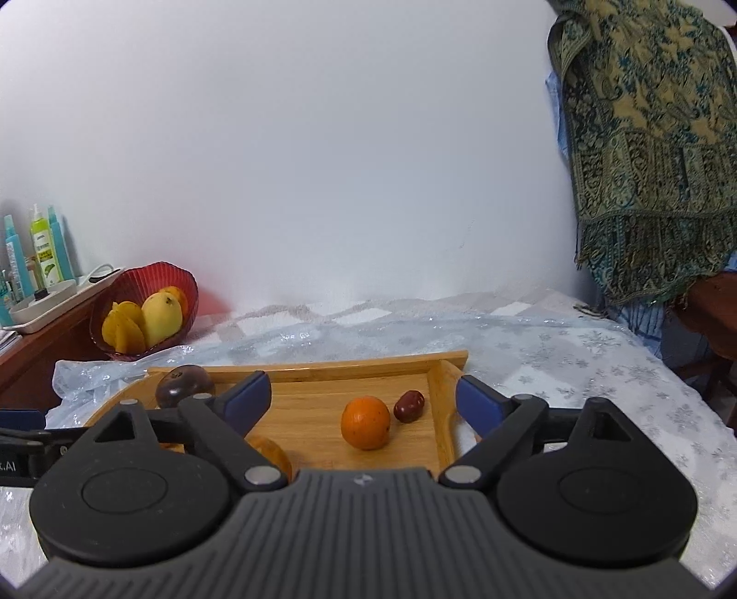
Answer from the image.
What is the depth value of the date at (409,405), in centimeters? roughly 27.1 centimeters
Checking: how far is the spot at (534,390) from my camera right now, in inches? roughly 11.6 inches
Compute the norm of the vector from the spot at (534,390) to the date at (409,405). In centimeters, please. roughly 12.9 centimeters
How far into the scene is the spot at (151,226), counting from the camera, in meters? roughly 0.611 meters
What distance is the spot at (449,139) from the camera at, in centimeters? roughly 53.3 centimeters
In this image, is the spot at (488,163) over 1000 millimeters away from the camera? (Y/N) N
